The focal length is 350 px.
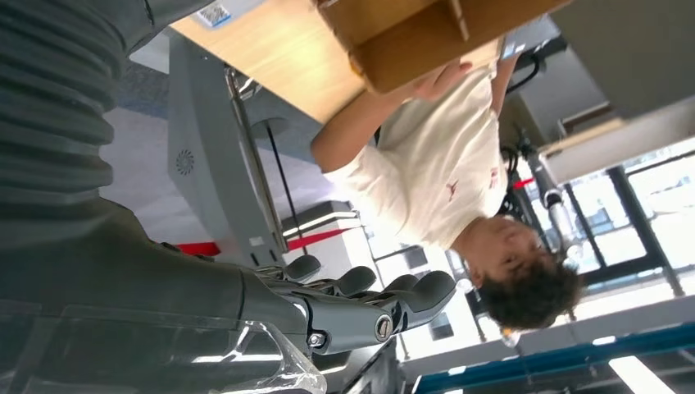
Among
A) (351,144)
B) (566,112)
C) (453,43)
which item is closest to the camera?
(453,43)

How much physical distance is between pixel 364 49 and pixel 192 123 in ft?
3.449

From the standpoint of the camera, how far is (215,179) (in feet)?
3.926

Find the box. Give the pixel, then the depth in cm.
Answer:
[427, 37], 33.6 cm

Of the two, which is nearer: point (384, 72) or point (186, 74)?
point (384, 72)

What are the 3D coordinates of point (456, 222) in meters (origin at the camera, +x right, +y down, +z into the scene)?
(0.278, 0.054, 0.890)

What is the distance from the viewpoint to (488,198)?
93.5 centimetres

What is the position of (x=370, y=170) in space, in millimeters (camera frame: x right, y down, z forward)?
(54, -69, 793)

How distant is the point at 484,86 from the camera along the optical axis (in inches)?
34.69

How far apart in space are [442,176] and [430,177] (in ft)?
0.103

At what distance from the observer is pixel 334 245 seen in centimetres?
540.2

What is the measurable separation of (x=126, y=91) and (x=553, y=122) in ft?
8.161

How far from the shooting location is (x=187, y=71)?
1.277 metres

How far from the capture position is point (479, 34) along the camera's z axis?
319mm

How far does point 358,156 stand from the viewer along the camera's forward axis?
0.752 m

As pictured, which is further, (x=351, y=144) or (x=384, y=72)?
(x=351, y=144)

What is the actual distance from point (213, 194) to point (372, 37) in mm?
965

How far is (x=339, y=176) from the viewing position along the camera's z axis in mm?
765
